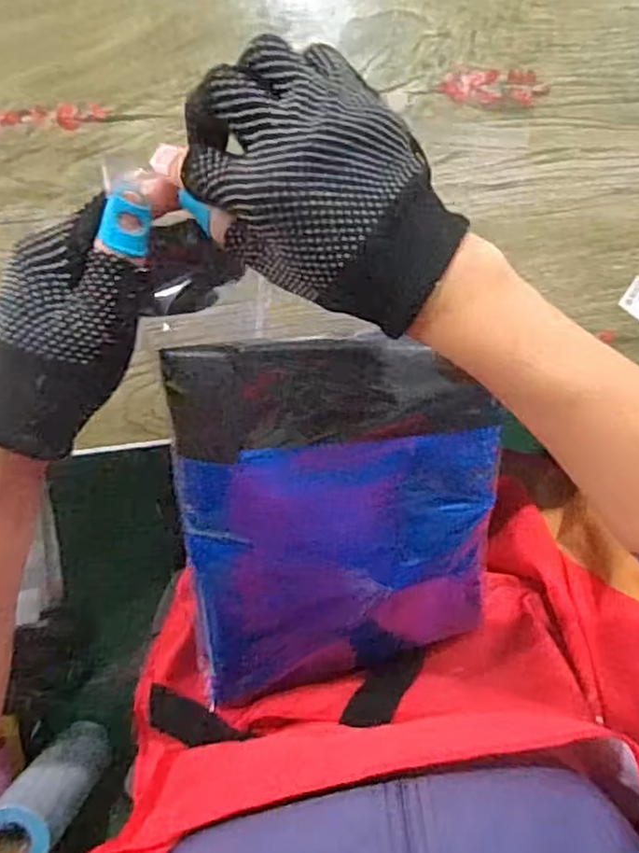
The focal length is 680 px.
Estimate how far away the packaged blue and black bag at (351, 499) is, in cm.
41.6
